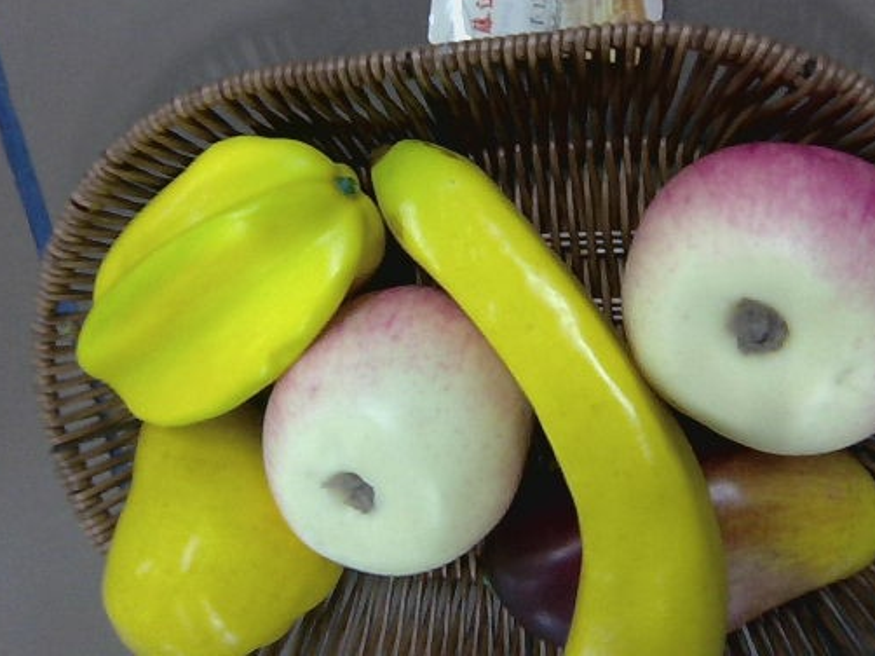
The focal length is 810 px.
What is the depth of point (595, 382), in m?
0.203
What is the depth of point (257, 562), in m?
0.239
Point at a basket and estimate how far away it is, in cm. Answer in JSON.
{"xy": [583, 119], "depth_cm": 24.5}
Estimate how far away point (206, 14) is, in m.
0.273
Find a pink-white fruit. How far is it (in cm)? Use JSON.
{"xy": [792, 281], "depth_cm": 18.1}
